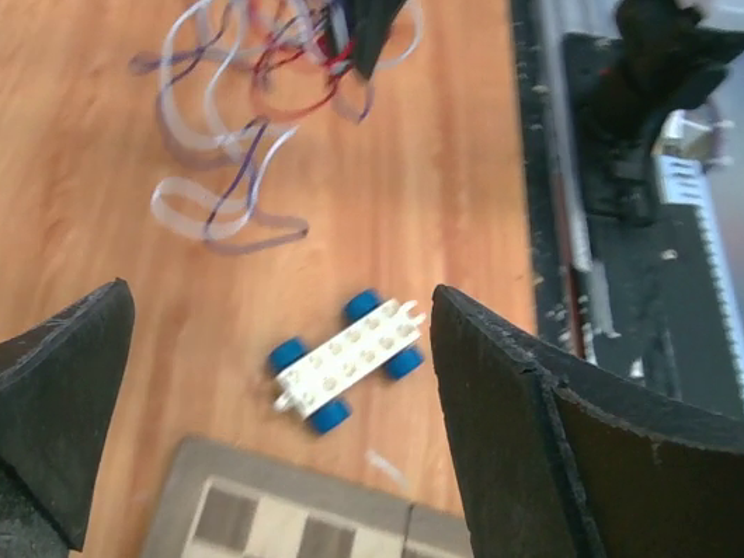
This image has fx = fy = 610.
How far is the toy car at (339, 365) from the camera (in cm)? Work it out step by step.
Physical size ~ 11.9 cm
Opposite edges: (276, 406), (420, 314)
Size in pixels = sqrt((420 - 276)**2 + (406 - 314)**2) = 171 px
Distance = focal length * physical size / size in pixels = 610 * 11.9 / 171 = 42.5 cm
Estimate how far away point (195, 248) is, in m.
0.448
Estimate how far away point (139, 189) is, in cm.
46.4
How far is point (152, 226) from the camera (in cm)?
45.1
